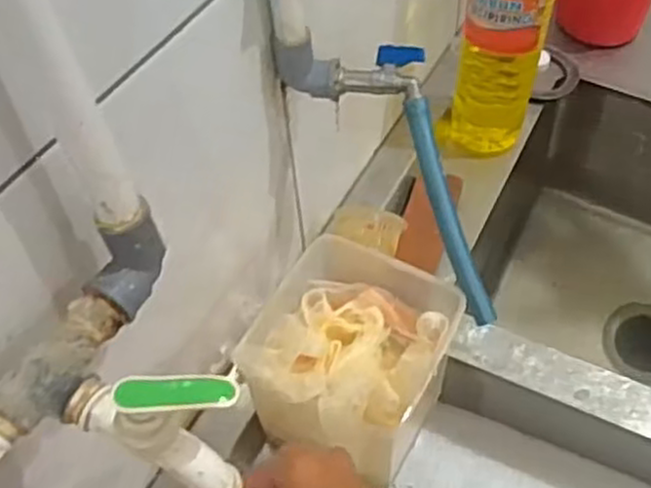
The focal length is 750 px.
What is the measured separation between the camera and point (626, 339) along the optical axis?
0.969 metres

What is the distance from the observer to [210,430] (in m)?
0.664

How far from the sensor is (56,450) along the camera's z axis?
520mm

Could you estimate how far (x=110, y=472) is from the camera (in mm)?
594

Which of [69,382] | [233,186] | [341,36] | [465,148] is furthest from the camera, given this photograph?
[465,148]

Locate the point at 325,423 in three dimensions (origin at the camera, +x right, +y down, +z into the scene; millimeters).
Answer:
(3, 123, 530)

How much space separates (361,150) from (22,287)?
454 millimetres

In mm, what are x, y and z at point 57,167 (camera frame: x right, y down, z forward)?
(-135, -41, 415)

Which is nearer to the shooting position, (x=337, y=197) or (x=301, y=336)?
(x=301, y=336)

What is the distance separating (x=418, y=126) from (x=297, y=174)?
0.156m

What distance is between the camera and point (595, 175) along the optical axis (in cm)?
108.4

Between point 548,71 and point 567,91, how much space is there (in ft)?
0.122

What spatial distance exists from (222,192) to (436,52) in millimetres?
441

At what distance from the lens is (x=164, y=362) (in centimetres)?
57.7

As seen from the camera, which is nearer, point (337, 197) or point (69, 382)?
point (69, 382)

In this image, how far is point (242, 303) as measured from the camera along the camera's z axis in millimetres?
681

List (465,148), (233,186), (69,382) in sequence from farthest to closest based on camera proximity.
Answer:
(465,148)
(233,186)
(69,382)

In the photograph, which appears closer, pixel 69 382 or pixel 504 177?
pixel 69 382

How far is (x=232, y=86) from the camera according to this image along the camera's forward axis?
533 millimetres

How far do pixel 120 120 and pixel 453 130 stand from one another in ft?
1.703

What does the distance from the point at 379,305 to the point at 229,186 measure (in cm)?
15.6

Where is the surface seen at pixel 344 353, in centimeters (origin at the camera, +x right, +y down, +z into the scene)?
(1.7, 8.7, 61.3)

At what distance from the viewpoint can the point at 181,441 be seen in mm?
392
